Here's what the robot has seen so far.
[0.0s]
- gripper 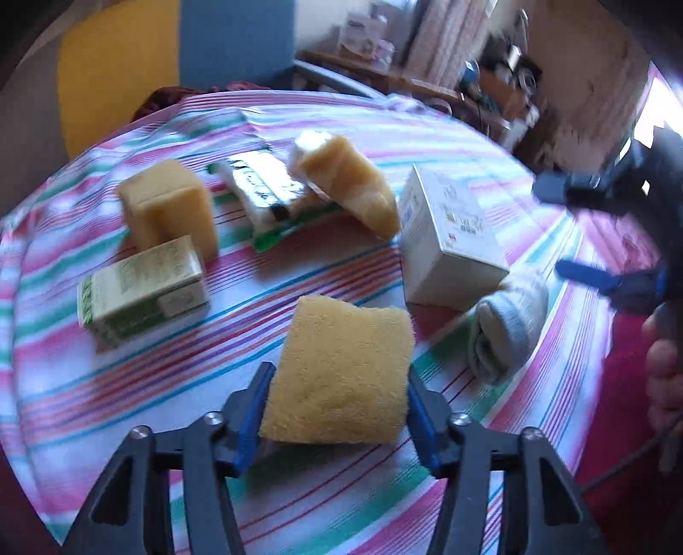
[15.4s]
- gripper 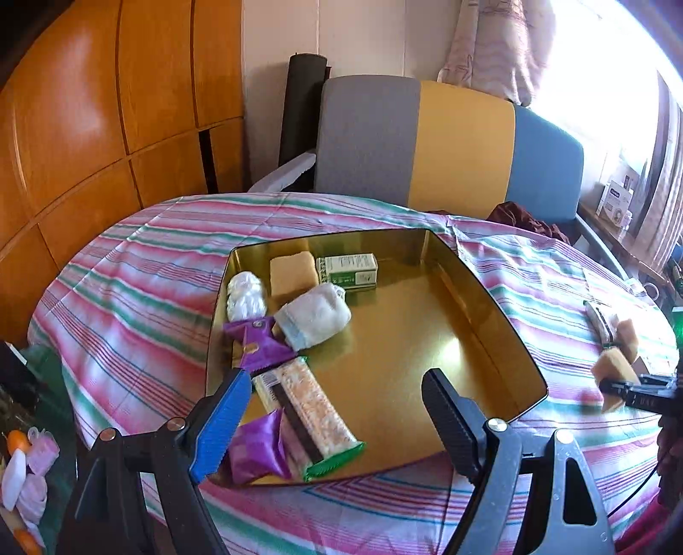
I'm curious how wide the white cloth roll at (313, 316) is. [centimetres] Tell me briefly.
Somewhere near 7.0 cm.
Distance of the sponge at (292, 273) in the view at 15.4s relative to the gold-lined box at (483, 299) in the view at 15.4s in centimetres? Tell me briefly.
About 22.0 cm, straight-line.
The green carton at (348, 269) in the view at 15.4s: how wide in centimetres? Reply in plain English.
The green carton at (348, 269) in the view at 15.4s: about 4.4 cm.
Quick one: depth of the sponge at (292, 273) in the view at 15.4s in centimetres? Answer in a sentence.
I'd estimate 30.2 cm.
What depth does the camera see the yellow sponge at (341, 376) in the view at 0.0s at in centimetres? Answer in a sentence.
It's 10.0 cm away.
